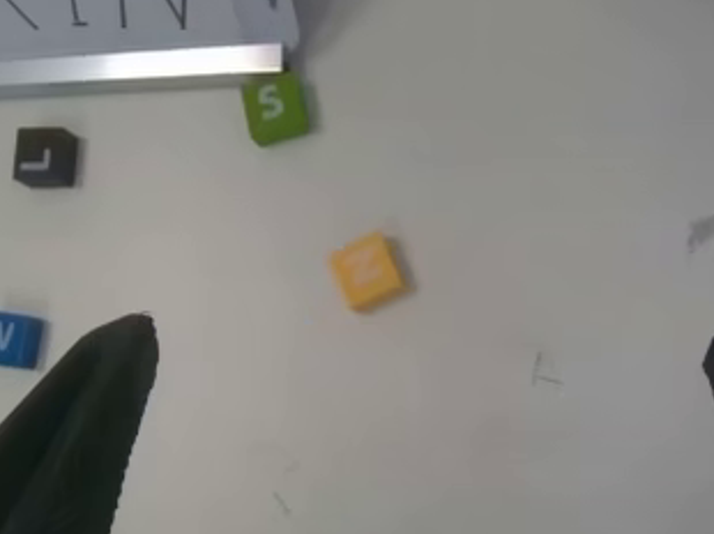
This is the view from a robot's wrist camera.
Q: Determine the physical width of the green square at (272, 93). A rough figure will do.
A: 3 centimeters
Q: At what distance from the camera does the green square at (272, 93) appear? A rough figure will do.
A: 39 centimeters
